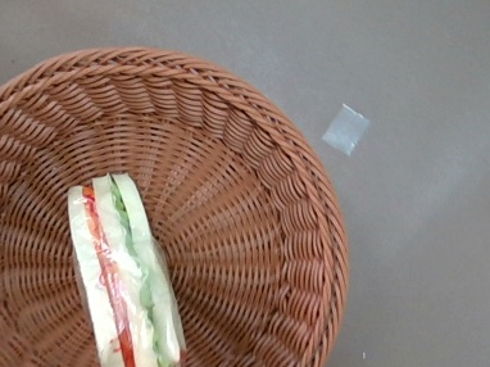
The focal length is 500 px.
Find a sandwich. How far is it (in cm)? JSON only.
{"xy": [121, 288], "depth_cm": 29.6}
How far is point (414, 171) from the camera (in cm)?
37.4
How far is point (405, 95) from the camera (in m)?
0.365
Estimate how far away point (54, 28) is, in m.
0.366
